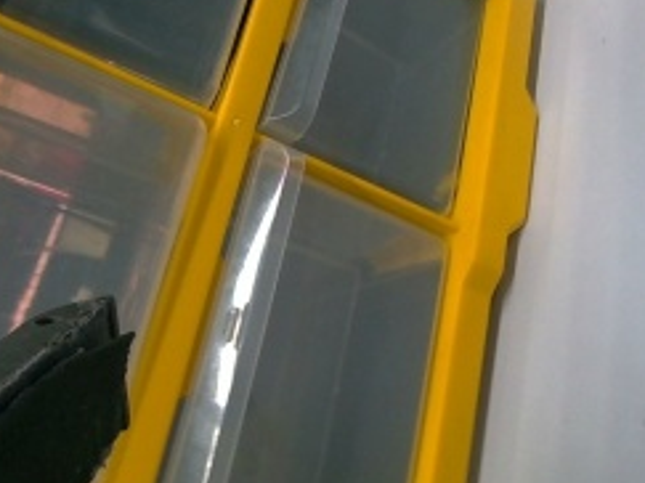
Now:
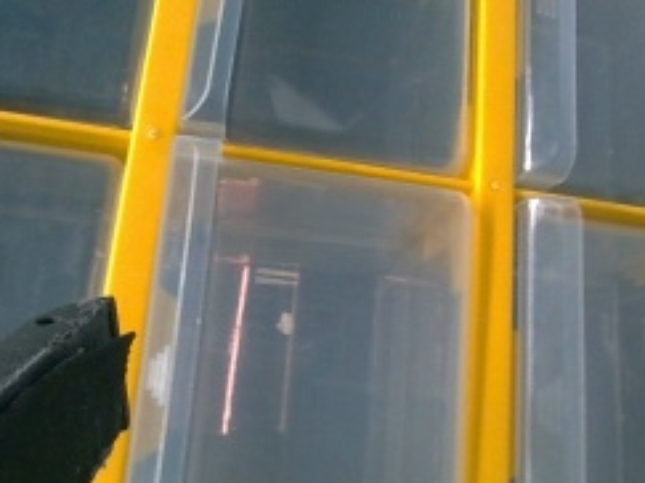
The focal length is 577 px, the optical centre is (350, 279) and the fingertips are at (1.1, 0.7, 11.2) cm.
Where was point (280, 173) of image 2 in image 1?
[10, 44]
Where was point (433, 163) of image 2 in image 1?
[186, 89]
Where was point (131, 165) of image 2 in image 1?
out of view
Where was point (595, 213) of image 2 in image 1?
[326, 176]
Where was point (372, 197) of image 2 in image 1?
[110, 98]
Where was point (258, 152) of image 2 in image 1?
out of view
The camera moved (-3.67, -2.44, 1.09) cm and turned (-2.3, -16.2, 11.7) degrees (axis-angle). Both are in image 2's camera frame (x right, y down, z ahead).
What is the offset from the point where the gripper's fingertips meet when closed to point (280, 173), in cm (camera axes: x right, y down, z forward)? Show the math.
Same point in image 1: (10, 44)
Lens distortion: small
With the camera's turn undone = (10, 44) rotated by (2.3, 16.2, -11.7) degrees = (162, 98)
Parallax in x = 162 - 280 = -118 px
Pixels from centre = 162 - 350 = -188 px
Depth = (focal length × move right - pixels from centre × move ahead) / parallax = (577 × (-3.67) - (-188) × 1.09) / (-118) = (-2117.59 - (-204.92)) / (-118) = -1912.67 / (-118) = 16.2 cm
Right of the camera = (x - centre x) × depth / focal length = (280 - 350) × 16.2 / 577 = -2.0 cm
Down from the camera = (y - centre y) × depth / focal length = (173 - 279) × 16.2 / 577 = -3.0 cm
From the fingertips = (right, down, depth) - fingertips = (-2.0, -3.0, 16.2) - (1.1, 0.7, 11.2) = (-3.1, -3.7, 5.0) cm
Between the fingers? no
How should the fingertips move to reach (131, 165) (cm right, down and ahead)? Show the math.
Same point in image 1: out of view, so can't triangulate
Depth ≈ 14.9 cm
Right of the camera = (x - centre x) × depth / focal length = (131 - 350) × 14.9 / 577 = -5.7 cm
Down from the camera = (y - centre y) × depth / focal length = (165 - 279) × 14.9 / 577 = -2.9 cm
From the fingertips = (right, down, depth) - fingertips = (-5.7, -2.9, 14.9) - (1.1, 0.7, 11.2) = (-6.8, -3.6, 3.7) cm
Between the fingers? no
